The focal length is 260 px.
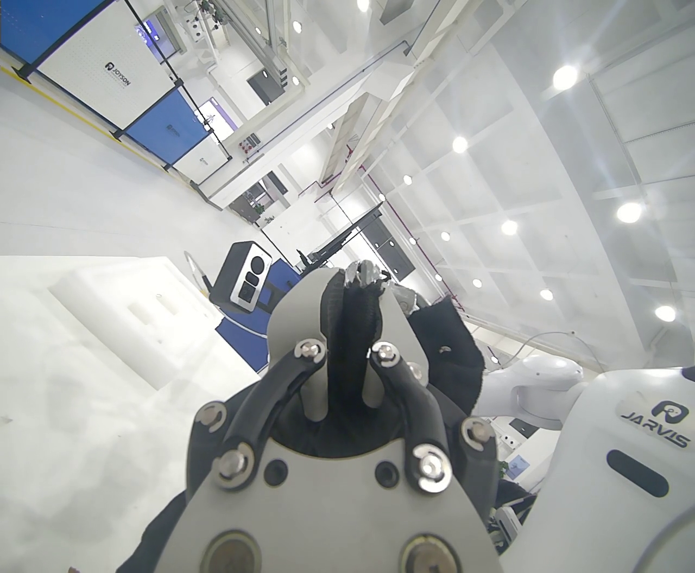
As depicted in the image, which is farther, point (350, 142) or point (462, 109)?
point (350, 142)

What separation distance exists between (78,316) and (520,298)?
5.895 m

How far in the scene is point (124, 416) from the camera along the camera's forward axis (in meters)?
0.293

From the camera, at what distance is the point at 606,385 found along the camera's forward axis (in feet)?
1.130

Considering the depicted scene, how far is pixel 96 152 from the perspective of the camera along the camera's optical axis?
2308 mm

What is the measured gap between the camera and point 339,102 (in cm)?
429.9

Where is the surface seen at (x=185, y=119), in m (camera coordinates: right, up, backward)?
(-2.060, 2.422, -3.514)

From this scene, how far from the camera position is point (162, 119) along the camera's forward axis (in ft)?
10.762

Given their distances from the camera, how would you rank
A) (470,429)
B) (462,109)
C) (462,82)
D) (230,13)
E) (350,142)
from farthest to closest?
1. (350,142)
2. (230,13)
3. (462,109)
4. (462,82)
5. (470,429)

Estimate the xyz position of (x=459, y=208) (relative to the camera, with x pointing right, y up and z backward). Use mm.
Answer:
(2363, 1540, -4761)

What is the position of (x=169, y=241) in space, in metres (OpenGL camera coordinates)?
(-1.538, 0.470, -2.411)

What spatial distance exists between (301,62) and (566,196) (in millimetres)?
5090

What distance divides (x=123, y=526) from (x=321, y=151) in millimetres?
7566

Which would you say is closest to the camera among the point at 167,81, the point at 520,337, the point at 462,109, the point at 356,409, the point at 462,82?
the point at 356,409

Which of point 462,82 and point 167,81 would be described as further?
point 462,82

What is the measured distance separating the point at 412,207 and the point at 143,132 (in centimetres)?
527.3

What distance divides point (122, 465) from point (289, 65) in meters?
5.975

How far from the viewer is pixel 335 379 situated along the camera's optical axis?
0.115 m

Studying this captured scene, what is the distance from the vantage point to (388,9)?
3.027m

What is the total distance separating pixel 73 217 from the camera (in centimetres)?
144.9

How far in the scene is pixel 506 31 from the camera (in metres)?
2.303

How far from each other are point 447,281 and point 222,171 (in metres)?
5.664

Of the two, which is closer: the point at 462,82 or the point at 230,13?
the point at 462,82
